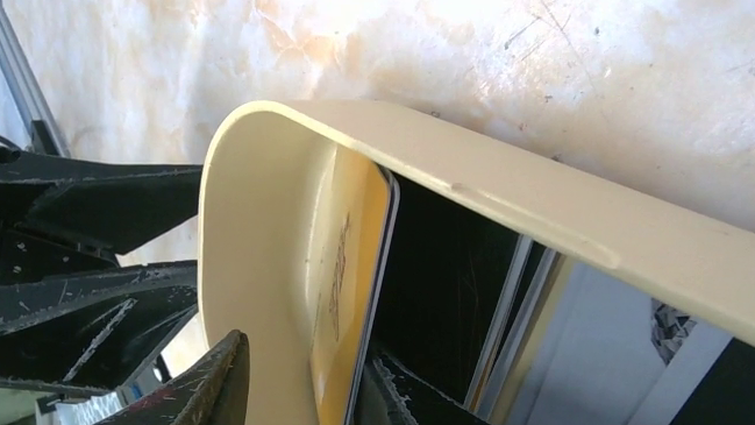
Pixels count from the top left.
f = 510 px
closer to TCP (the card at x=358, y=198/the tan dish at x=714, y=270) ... The card.
